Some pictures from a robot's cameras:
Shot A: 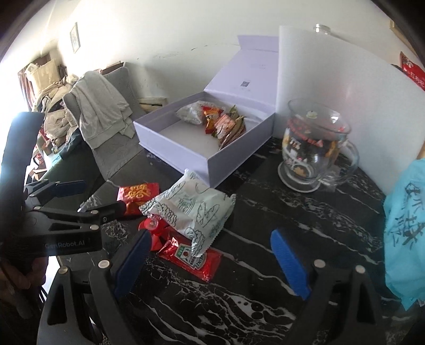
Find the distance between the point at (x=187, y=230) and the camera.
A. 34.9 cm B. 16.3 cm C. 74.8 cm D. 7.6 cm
B. 16.3 cm
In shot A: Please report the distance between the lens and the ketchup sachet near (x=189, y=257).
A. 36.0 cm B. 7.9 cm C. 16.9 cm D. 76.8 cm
C. 16.9 cm
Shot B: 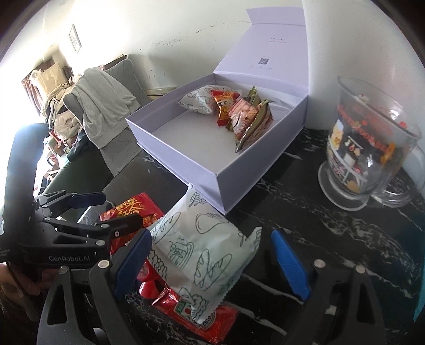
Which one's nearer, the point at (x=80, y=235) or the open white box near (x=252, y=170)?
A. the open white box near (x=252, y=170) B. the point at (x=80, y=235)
B. the point at (x=80, y=235)
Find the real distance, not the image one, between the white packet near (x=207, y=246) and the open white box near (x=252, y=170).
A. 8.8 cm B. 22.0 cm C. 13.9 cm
A. 8.8 cm
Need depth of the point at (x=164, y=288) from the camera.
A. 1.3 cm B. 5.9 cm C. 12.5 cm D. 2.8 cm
C. 12.5 cm
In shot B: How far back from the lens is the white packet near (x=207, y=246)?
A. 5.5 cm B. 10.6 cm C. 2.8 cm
B. 10.6 cm
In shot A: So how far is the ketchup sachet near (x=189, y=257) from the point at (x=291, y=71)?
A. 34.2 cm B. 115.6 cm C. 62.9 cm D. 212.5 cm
A. 34.2 cm
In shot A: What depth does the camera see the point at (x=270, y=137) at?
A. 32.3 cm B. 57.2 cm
A. 32.3 cm
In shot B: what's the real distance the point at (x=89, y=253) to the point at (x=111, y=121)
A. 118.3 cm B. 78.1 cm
B. 78.1 cm
